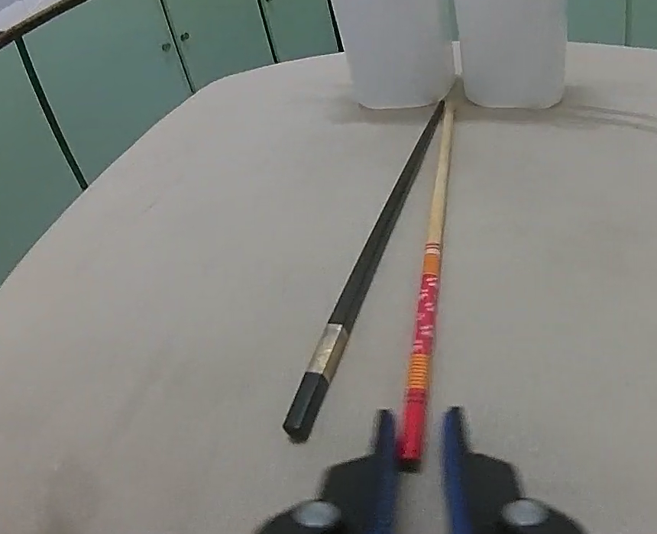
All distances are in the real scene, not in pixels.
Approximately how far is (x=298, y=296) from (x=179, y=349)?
5.2cm

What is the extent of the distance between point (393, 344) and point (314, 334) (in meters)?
0.03

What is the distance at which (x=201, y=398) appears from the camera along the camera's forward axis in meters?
0.16

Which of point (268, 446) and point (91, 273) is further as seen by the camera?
point (91, 273)

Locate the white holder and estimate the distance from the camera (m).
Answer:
(399, 23), 0.258 m

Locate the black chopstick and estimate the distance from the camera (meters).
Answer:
(371, 254), 0.185 meters

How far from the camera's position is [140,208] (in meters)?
0.29

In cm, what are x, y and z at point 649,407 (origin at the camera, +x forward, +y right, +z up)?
(10.5, 8.9, -3.9)

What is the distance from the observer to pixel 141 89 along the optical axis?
1.38m

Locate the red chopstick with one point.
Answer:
(428, 307)

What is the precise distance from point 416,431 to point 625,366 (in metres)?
0.07

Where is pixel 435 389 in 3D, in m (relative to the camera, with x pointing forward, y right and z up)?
(0.133, 0.031, -0.036)

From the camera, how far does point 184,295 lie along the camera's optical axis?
0.20 meters

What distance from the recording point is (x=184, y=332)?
0.18 metres

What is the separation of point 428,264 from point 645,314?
0.08 meters

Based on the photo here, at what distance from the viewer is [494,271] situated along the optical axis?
0.537ft

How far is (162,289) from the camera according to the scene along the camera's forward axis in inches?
8.41

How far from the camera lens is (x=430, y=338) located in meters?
0.15

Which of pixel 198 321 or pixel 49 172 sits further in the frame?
pixel 49 172

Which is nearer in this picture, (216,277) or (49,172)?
(216,277)
